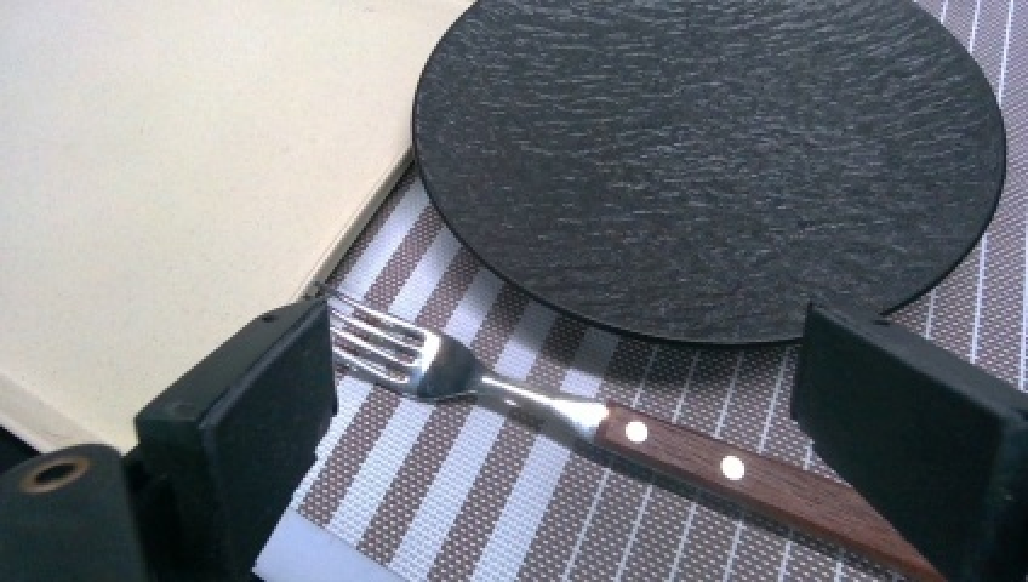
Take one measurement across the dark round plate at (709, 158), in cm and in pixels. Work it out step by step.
Real size ≈ 19.5 cm
Edge pixels: (420, 173), (1004, 173)
Apparent size = 1004 − 420 = 584 px
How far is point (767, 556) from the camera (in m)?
0.144
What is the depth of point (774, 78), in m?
0.215
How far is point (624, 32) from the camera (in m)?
0.233
